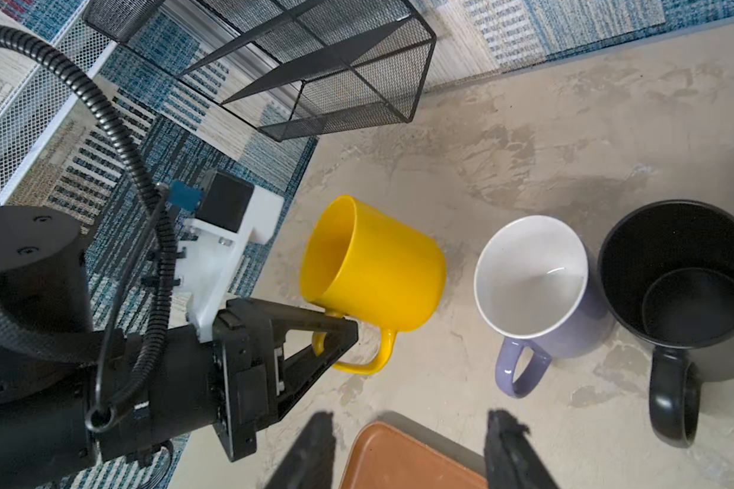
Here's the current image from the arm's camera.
which way to slide the black mug seen at (682,284) so it lines up with the gripper, left or right in the photo?
Answer:
left
State whether the purple mug seen at (536,284) appears to the left or right of the gripper in the photo.
Answer:
right
As seen in the picture, which way should the gripper move horizontally to close the gap between itself and the yellow mug seen at (382,278)?
Answer:
left
Would the fingertips end up beyond the yellow mug seen at (382,278) if the gripper moved forward exactly 0.1 m? (yes/no)
Answer:
no
